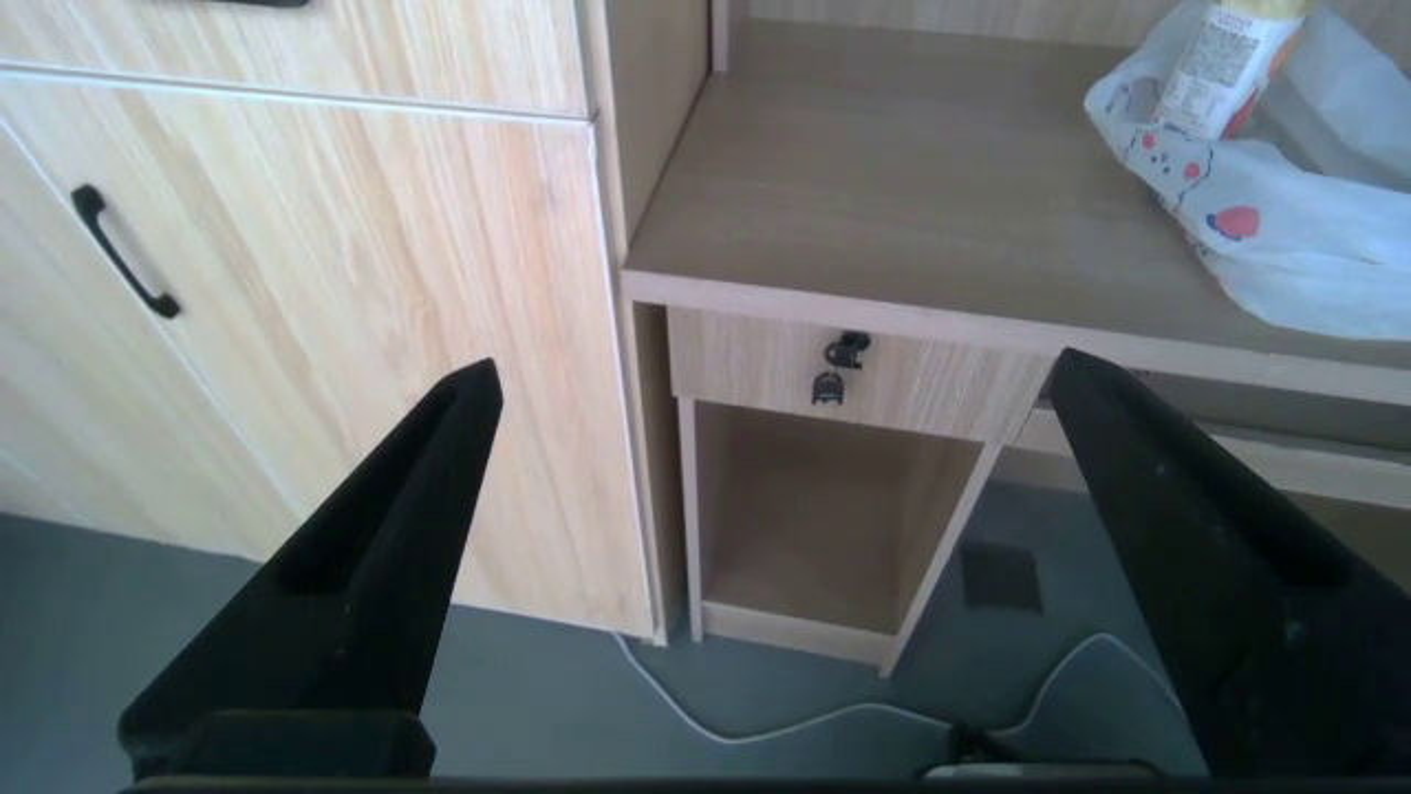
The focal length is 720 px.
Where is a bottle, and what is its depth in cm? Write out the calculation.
Pixel: (1246, 36)
Edges: (1193, 39), (1269, 80)
Size in the image = √((1269 − 1193)² + (80 − 39)²) = 86 px
Physical size ≈ 6.2 cm
Depth = focal length × physical size ÷ size in the image = 720 × 6.2 ÷ 86 = 51.9 cm
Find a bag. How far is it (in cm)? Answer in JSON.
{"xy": [1286, 199], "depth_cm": 43.7}
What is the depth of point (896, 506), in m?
1.015
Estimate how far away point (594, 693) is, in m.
0.955
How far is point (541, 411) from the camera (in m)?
0.622
